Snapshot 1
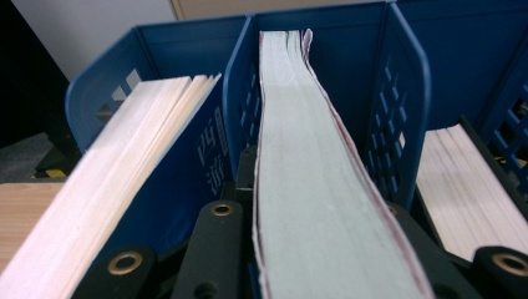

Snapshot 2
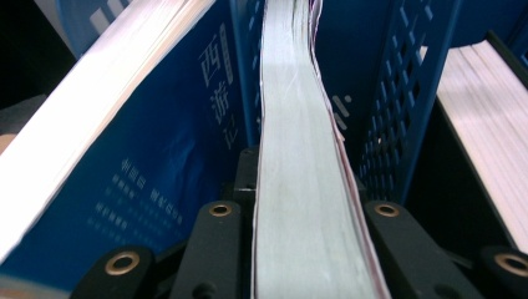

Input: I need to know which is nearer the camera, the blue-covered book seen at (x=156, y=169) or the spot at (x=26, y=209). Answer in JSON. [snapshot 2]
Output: {"value": "spot at (x=26, y=209)"}
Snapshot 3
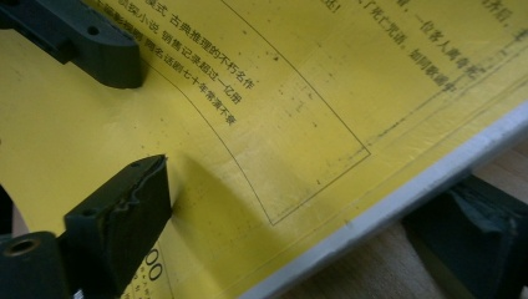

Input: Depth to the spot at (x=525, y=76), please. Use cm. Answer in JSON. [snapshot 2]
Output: {"value_cm": 12.7}
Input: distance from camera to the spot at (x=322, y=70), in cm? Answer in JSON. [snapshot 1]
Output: {"value_cm": 19.0}
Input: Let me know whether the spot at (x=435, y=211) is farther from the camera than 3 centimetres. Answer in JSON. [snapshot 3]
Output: {"value": true}
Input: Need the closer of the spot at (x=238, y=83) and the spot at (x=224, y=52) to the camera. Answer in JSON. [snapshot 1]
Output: {"value": "spot at (x=238, y=83)"}
